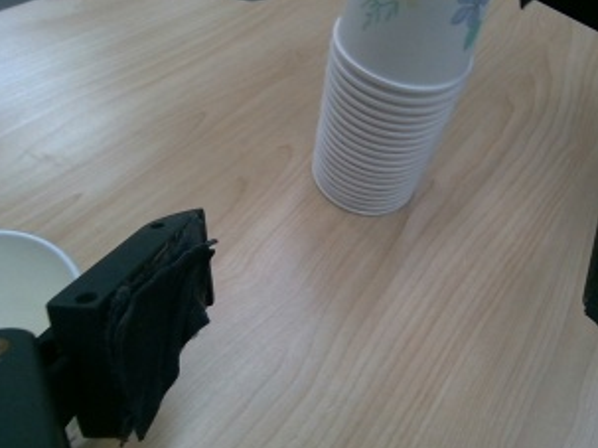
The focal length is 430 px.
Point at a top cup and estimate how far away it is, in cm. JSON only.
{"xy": [409, 26], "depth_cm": 17.5}
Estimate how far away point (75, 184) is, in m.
0.25
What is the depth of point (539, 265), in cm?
27.7
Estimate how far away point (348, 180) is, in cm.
25.4
